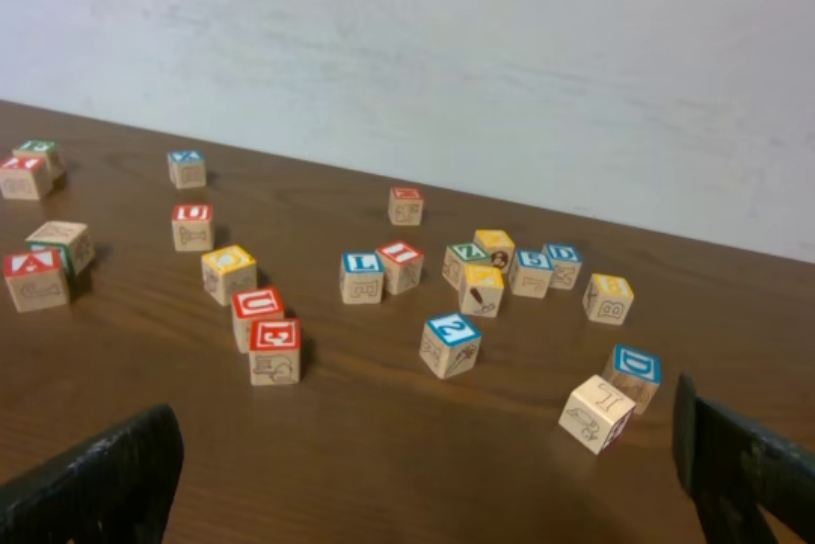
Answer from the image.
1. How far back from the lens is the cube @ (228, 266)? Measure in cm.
36.0
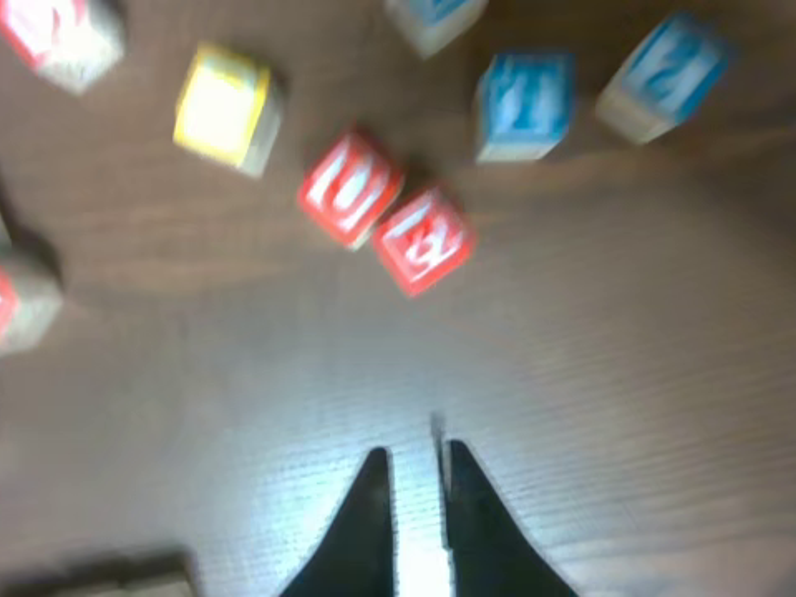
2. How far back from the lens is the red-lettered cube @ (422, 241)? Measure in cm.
21.3
